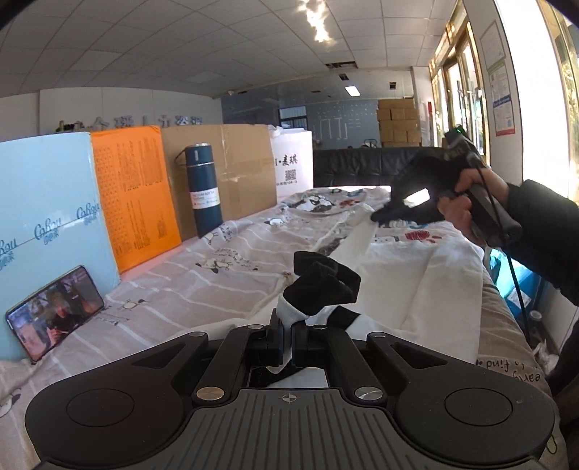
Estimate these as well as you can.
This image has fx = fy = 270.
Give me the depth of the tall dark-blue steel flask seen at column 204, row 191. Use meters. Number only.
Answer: 0.56
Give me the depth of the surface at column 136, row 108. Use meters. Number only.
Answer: 3.59
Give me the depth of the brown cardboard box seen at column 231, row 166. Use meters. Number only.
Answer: 0.72
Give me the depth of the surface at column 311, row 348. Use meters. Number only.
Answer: 0.09
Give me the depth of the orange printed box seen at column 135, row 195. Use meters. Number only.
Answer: 0.48
